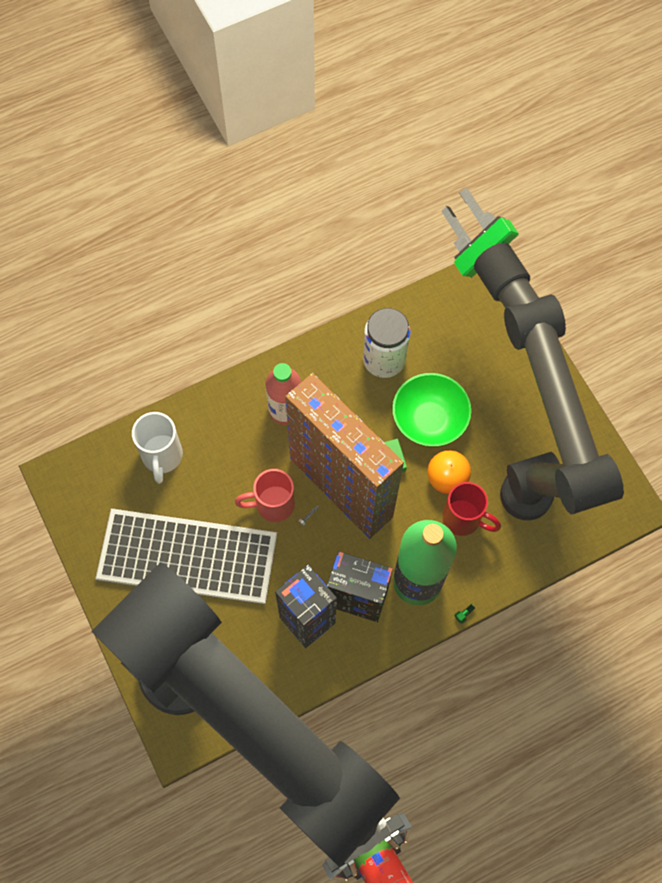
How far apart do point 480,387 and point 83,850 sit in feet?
4.486

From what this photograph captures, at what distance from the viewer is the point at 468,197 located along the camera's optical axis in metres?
1.986

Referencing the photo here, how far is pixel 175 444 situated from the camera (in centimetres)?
206.9

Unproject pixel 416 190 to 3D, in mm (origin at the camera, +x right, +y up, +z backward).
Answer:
(233, 682, -3194)

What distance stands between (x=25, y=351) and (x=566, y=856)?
1792 mm

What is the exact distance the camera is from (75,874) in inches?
102.02

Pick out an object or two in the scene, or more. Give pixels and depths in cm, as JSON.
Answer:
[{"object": "bowl", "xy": [432, 410], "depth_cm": 218.3}, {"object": "bottle", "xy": [278, 390], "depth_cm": 204.8}]

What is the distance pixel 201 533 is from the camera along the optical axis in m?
2.086

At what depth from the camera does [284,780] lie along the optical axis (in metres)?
1.418

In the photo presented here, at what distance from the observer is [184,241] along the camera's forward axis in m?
3.135

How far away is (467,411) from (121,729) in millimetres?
1162

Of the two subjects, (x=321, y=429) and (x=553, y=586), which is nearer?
(x=321, y=429)

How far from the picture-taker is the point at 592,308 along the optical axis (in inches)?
121.04

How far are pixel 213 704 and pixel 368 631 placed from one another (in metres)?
0.702

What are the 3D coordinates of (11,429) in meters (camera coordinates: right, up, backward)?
(-0.801, 0.029, -2.949)

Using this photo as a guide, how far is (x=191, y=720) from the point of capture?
1991 millimetres

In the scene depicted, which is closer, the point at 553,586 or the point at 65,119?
the point at 553,586

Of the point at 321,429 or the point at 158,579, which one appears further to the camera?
the point at 321,429
